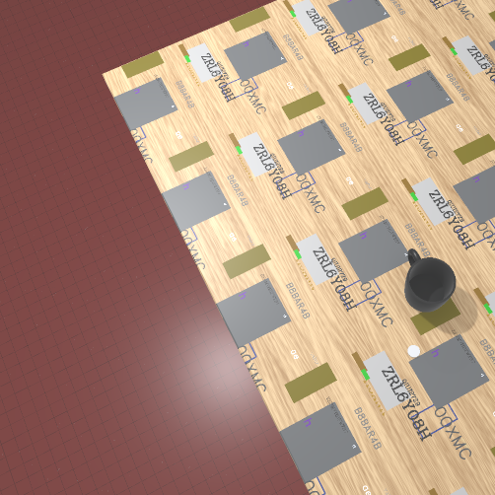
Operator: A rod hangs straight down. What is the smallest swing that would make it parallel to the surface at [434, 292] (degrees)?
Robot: 90°
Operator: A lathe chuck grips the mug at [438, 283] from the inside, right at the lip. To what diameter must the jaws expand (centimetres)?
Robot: 6.6 cm
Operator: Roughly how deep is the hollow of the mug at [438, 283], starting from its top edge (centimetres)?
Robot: 5.4 cm
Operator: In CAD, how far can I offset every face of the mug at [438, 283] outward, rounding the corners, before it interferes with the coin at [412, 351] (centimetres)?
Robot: 5.4 cm
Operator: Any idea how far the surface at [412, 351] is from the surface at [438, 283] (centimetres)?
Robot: 11.7 cm
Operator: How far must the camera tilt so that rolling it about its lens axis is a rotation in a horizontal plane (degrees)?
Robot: 23°
